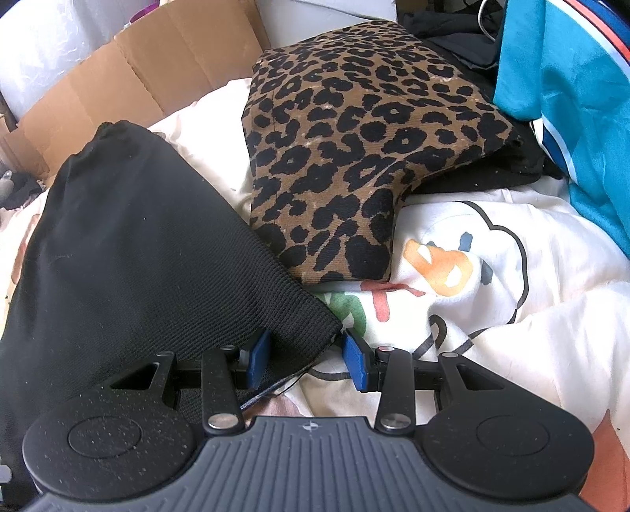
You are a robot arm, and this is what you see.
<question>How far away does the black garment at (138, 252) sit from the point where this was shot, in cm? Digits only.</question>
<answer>20.3</answer>
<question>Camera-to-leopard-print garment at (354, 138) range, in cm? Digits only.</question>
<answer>18.6</answer>
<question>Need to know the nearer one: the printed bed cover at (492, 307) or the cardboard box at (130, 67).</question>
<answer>printed bed cover</answer>
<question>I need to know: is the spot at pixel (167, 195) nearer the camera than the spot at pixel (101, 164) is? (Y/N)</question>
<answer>Y</answer>
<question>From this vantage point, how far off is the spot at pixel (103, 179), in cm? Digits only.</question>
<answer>29.8</answer>
